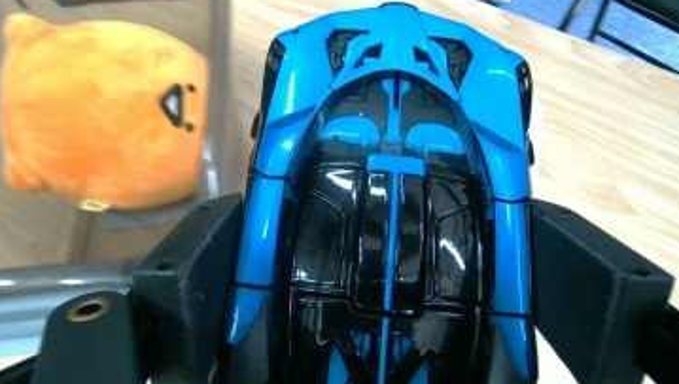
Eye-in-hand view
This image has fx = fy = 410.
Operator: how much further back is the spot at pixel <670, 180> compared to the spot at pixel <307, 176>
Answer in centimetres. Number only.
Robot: 25.7
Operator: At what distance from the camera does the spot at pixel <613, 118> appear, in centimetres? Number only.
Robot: 37.9
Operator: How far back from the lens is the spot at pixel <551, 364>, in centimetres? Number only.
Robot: 26.4
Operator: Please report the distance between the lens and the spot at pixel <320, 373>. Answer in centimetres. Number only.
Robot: 7.7
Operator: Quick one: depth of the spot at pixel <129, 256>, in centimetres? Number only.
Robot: 30.1
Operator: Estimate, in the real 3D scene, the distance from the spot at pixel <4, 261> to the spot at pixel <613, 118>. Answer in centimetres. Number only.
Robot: 51.9
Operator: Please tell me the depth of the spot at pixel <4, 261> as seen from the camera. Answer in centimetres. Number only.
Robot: 29.7
